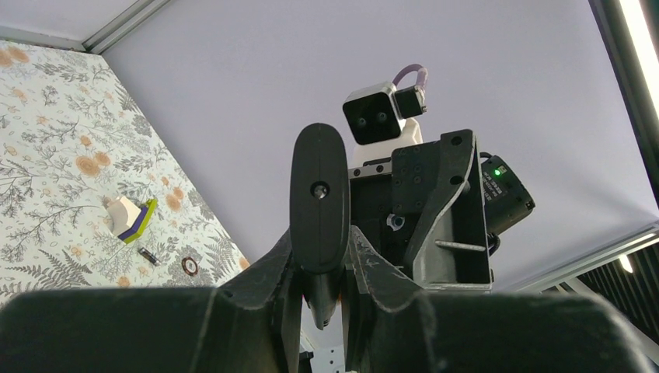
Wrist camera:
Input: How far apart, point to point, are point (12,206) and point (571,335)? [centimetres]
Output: 58 cm
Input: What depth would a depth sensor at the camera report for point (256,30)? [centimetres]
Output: 73 cm
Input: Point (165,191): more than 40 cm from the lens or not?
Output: yes
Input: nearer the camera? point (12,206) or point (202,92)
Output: point (12,206)
